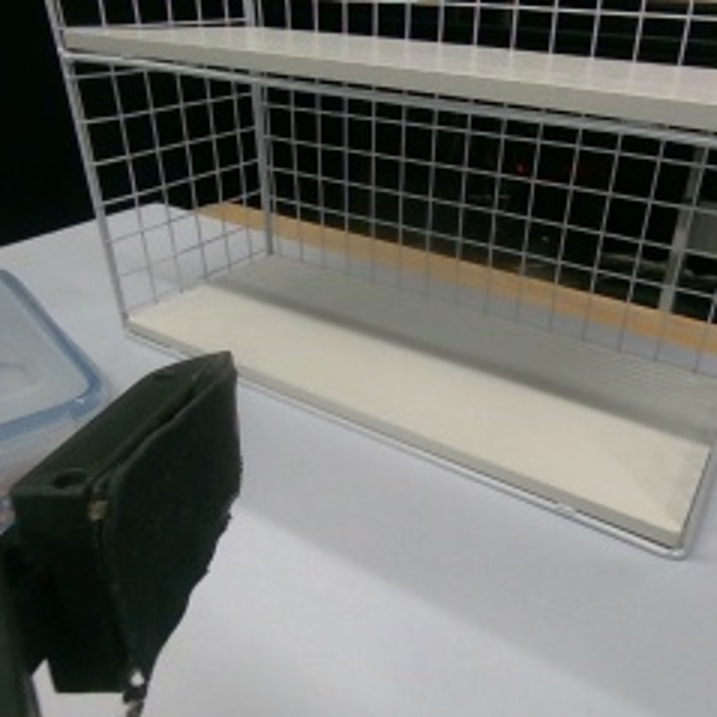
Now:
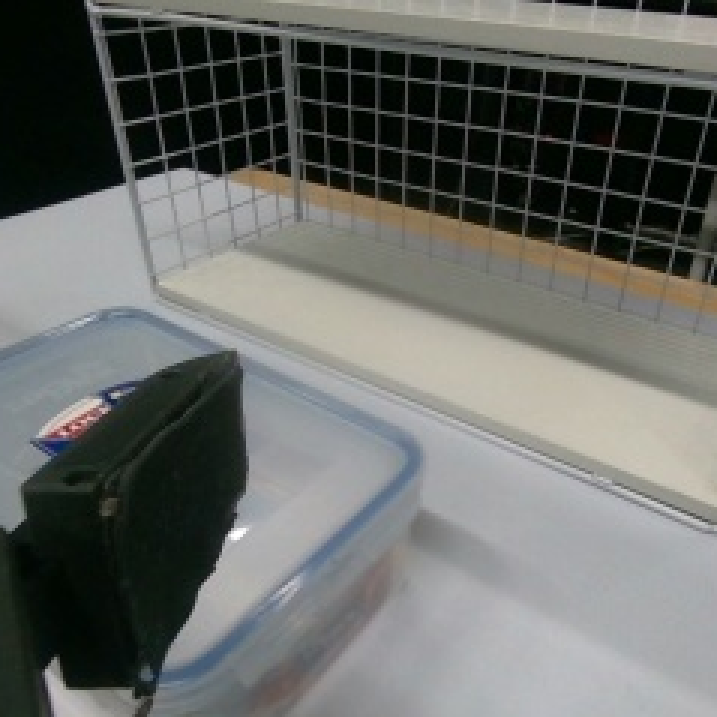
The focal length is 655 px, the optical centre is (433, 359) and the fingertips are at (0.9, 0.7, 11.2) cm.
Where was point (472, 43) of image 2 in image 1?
[435, 91]
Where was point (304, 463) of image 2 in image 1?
[266, 496]
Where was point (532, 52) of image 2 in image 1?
[492, 100]
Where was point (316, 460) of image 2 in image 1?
[278, 493]
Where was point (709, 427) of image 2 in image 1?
[668, 454]
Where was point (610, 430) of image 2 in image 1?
[572, 458]
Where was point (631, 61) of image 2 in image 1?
[586, 111]
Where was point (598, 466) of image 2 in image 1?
[559, 493]
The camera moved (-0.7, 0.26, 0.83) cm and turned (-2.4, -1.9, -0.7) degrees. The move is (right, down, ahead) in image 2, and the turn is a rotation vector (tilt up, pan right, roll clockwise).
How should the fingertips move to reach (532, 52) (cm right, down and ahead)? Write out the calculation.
In image 1: (492, 100)
Lens distortion: small
Corrected for the turn = (492, 100) rotated by (2.4, 1.9, 0.7) degrees = (519, 68)
Parallax in y = 68 − 52 = 16 px
Pixels from centre = 68 − 359 = -291 px
Depth = (focal length × move down − pixels from centre × move ahead) / parallax = (655 × 0.26 − (-291) × 0.83) / 16 = (170.3 − (-241.53)) / 16 = 411.83 / 16 = 25.7 cm
Right of the camera = (x − centre x) × depth / focal length = (532 − 433) × 25.7 / 655 = 3.9 cm
Down from the camera = (y − centre y) × depth / focal length = (52 − 359) × 25.7 / 655 = -12.0 cm
From the fingertips = (right, down, depth) − fingertips = (3.9, -12.0, 25.7) − (0.9, 0.7, 11.2) = (3.0, -12.7, 14.5) cm
Between the fingers? no
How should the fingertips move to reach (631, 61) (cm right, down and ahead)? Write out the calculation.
In image 1: (586, 111)
Lens distortion: small
Corrected for the turn = (586, 111) rotated by (2.4, 1.9, 0.7) degrees = (615, 79)
Parallax in y = 79 − 61 = 18 px
Pixels from centre = 79 − 359 = -280 px
Depth = (focal length × move down − pixels from centre × move ahead) / parallax = (655 × 0.26 − (-280) × 0.83) / 18 = (170.3 − (-232.4)) / 18 = 402.7 / 18 = 22.4 cm
Right of the camera = (x − centre x) × depth / focal length = (631 − 433) × 22.4 / 655 = 6.8 cm
Down from the camera = (y − centre y) × depth / focal length = (61 − 359) × 22.4 / 655 = -10.2 cm
From the fingertips = (right, down, depth) − fingertips = (6.8, -10.2, 22.4) − (0.9, 0.7, 11.2) = (5.9, -10.9, 11.2) cm
Between the fingers? no
